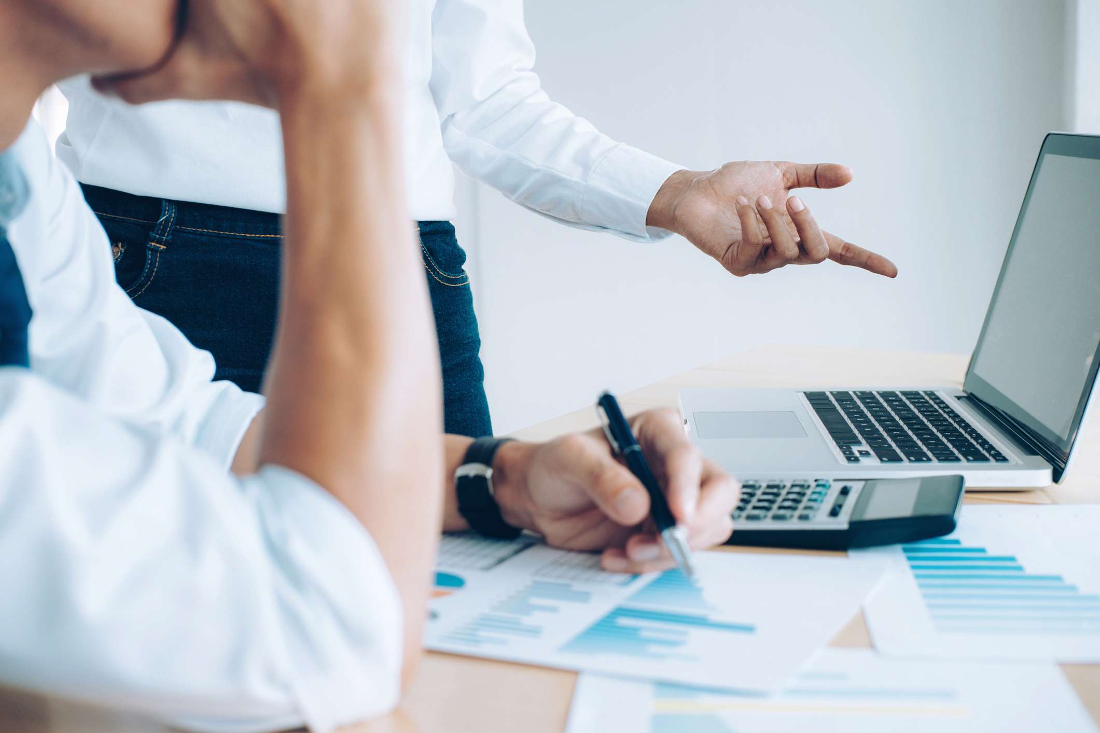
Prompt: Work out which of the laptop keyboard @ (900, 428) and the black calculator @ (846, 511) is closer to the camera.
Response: black calculator

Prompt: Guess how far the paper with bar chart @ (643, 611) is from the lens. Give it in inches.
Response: 29.9

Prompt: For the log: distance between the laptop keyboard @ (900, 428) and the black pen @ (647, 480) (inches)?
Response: 13.3

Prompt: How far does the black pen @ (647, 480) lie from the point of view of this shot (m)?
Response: 0.802

